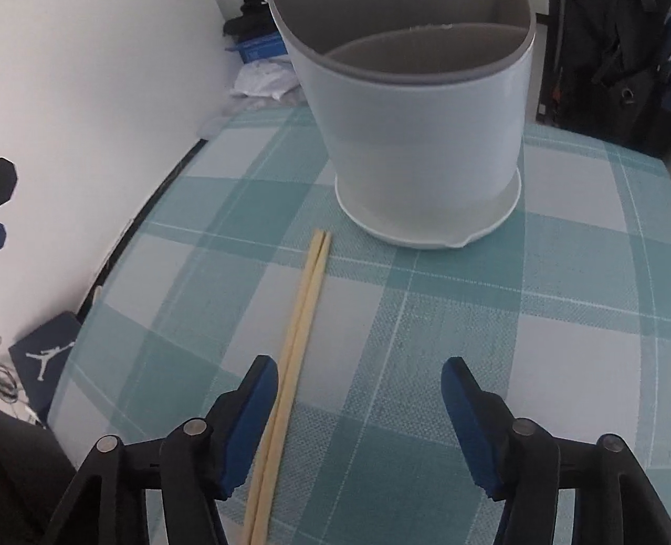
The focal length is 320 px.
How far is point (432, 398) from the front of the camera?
0.133 meters

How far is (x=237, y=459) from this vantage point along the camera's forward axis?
7.3 cm

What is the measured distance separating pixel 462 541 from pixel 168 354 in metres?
0.191

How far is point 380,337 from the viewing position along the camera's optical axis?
15.6cm

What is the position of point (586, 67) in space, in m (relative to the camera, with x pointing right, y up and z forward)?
(0.287, 0.246, 0.235)

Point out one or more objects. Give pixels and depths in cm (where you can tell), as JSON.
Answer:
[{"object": "teal plaid tablecloth", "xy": [563, 333], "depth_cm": 12.9}, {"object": "white three-compartment utensil holder", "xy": [416, 123], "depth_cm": 10.5}, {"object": "black bag", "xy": [615, 44]}]

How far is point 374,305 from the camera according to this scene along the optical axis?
0.167m

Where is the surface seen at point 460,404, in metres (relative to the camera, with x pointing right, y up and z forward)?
(0.037, -0.040, 0.087)

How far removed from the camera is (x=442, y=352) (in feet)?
0.471

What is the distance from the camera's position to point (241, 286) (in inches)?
7.72

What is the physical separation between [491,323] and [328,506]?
0.383ft

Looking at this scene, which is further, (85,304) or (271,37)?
(271,37)

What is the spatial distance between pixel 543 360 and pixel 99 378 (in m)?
0.286

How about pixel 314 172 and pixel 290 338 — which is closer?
pixel 290 338

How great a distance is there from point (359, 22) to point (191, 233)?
0.191 meters

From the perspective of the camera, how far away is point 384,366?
148mm

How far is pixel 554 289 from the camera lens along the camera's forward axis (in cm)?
14.3

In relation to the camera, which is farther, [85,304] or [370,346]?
[85,304]
